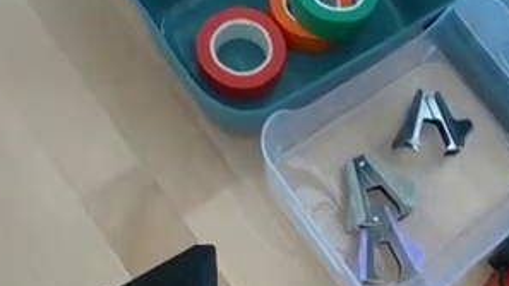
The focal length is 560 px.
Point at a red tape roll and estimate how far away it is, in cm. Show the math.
Position in the image: (239, 23)
Edge pixels: (241, 7), (241, 98)
Apparent span = 98 - 7 = 91 px
Physical span ≈ 6.6 cm
Depth = focal length · physical span / apparent span = 560 · 6.6 / 91 = 40.6 cm
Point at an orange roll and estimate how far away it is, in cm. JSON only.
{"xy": [304, 41], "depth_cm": 40.8}
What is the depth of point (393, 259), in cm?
38.8
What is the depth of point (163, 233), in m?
0.370
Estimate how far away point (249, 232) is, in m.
0.381
